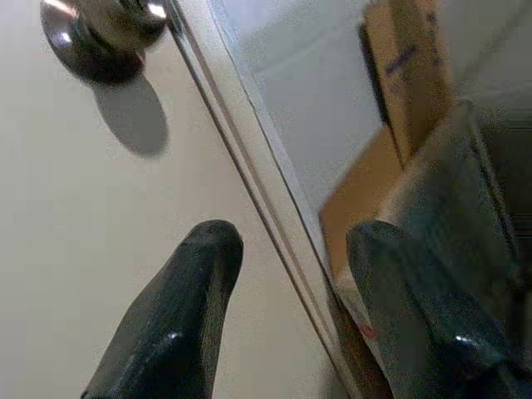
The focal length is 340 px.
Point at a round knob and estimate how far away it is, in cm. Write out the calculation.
Pixel: (104, 32)
Endpoints: (49, 43), (154, 43)
Apparent size = 154 - 49 = 105 px
True size ≈ 7.2 cm
Depth = focal length * true size / apparent size = 340 * 7.2 / 105 = 23.3 cm
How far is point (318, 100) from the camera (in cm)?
46.4
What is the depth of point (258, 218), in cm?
39.9
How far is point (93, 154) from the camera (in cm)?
25.9
